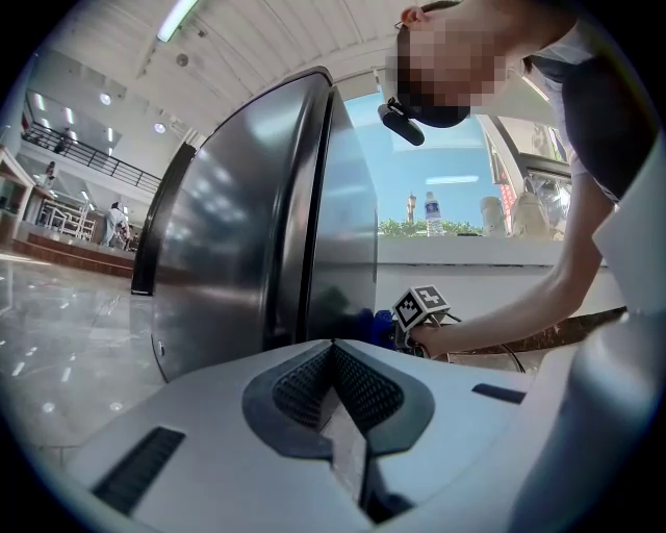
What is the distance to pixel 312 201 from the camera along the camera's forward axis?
127 millimetres

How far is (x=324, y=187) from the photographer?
0.139m

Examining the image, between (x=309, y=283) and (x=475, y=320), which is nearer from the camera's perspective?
(x=309, y=283)

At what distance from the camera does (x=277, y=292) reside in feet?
0.317

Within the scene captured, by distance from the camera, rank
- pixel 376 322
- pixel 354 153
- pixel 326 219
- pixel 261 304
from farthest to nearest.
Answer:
1. pixel 376 322
2. pixel 354 153
3. pixel 326 219
4. pixel 261 304

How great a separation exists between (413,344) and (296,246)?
31.4 cm

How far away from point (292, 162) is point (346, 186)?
0.102 metres

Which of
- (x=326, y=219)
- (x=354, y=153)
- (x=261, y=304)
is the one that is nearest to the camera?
(x=261, y=304)

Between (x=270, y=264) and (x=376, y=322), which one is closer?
(x=270, y=264)

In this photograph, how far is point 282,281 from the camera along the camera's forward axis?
3.92 inches

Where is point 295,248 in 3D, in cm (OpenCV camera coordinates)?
(-2.6, -1.2, 10.9)

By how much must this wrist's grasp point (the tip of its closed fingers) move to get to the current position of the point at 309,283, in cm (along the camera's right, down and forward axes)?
(-2.6, -3.8, 1.4)

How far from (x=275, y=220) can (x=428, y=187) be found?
149.1cm

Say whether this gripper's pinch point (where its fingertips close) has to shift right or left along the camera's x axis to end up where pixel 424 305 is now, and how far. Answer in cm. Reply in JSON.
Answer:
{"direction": "right", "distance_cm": 16.4}

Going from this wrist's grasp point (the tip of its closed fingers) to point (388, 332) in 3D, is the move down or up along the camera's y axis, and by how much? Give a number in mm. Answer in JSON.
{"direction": "down", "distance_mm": 123}

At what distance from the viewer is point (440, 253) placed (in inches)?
18.40

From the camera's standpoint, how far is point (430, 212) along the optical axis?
557 millimetres

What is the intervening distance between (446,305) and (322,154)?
33.0 cm

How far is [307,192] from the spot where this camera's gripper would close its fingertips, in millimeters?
116

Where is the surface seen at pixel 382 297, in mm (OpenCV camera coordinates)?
(186, 120, 559)

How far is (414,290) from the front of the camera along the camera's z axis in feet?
0.958

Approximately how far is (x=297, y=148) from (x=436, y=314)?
1.180 feet

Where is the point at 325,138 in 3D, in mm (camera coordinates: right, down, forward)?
(-7, -132, 139)

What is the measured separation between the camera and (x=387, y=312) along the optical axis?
42.2 cm

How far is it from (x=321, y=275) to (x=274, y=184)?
8.3 cm

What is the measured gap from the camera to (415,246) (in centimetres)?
50.4

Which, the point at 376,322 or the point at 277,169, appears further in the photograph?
the point at 376,322
